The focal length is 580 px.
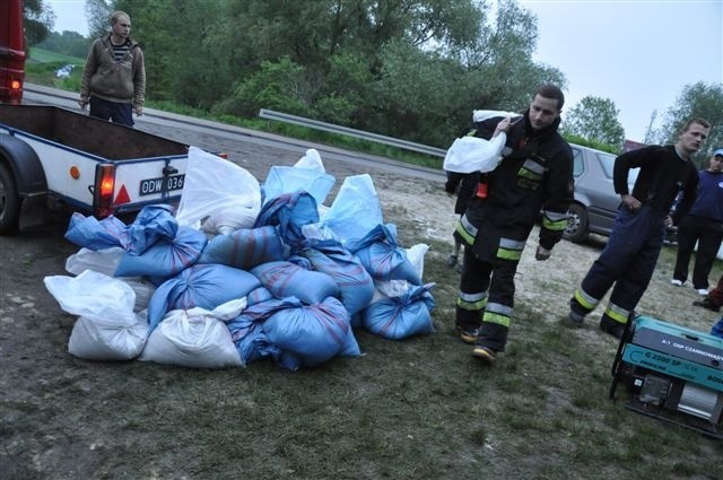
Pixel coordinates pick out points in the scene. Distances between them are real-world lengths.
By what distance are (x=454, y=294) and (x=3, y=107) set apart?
442 cm

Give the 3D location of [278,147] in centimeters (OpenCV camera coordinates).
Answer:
(-188, -209, 1309)

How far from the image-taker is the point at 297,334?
3.17 meters

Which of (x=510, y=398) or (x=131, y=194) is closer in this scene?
(x=510, y=398)

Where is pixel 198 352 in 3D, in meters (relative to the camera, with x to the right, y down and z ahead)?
(-0.87, 0.60, 3.08)

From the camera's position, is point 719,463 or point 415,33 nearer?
point 719,463

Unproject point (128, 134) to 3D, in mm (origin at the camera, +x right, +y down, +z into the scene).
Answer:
(-2118, -954, 5258)

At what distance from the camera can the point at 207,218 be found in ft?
13.1

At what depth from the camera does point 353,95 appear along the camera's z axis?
22.7 meters

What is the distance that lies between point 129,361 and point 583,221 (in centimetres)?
770

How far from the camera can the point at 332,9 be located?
25391 millimetres

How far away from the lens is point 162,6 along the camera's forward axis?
3725 centimetres

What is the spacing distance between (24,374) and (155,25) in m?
39.6

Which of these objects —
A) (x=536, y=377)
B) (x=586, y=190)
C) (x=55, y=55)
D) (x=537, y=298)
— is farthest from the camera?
(x=55, y=55)

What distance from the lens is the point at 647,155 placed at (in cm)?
470

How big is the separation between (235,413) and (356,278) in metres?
1.34

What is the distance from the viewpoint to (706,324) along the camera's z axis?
6168 mm

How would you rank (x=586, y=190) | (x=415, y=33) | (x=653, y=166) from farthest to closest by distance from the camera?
(x=415, y=33) > (x=586, y=190) > (x=653, y=166)

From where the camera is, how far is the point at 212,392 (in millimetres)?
2941

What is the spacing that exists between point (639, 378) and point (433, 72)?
1895cm

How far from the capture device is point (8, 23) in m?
6.09

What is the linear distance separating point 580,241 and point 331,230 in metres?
6.21

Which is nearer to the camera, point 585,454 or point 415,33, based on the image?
point 585,454
